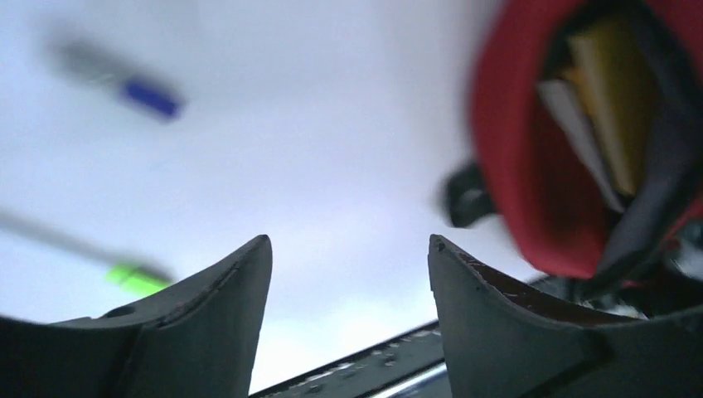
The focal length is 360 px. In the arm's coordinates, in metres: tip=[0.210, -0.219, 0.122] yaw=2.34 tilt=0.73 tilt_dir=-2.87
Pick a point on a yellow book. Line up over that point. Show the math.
Yellow book: pixel (618, 86)
Where the gripper would land: (287, 189)
Offset right in the image ≈ 0.241 m
Offset up in the image ≈ 0.071 m
Image right, in the arm's axes = (cos(yaw), sin(yaw)) = (cos(2.34), sin(2.34)) = (-0.696, 0.718)
Image up, in the arm's axes = (-sin(yaw), cos(yaw)) = (-0.718, -0.696)
Move = offset right × image right + offset up × image up = 0.241 × (-0.696, 0.718) + 0.071 × (-0.718, -0.696) = (-0.219, 0.124) m
New position = tip + move = (0.210, -0.219) + (-0.219, 0.124) = (-0.009, -0.095) m
Length of the move = √((-0.219)² + 0.124²) = 0.252 m
Lined up already (within 0.02 m)? 0.252 ≥ 0.02, so no
